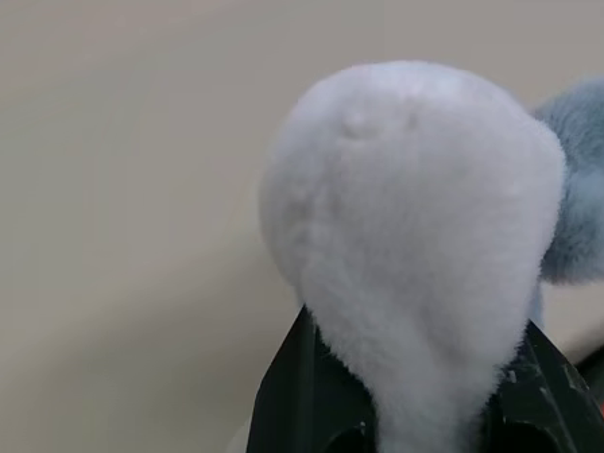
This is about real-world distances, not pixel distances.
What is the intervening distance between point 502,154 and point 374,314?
0.081ft

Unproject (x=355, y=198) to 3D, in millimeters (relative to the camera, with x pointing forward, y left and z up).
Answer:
(63, -6, 3)

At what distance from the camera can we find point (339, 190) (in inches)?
2.49

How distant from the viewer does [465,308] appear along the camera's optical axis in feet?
0.203

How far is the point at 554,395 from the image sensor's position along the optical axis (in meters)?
0.060

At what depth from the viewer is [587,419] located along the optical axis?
59 millimetres

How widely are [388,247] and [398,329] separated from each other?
0.010 metres

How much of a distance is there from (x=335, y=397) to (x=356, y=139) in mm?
30

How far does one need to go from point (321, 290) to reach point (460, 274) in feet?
0.054

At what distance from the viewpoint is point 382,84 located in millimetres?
66

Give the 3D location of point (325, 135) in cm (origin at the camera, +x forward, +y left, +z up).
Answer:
(6.5, -0.3, 1.1)

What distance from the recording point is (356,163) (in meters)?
0.063

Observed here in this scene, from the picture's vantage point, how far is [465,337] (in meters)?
0.063

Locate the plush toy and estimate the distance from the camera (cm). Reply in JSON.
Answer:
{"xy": [415, 248], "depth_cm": 6.1}

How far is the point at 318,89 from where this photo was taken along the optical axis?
73 millimetres
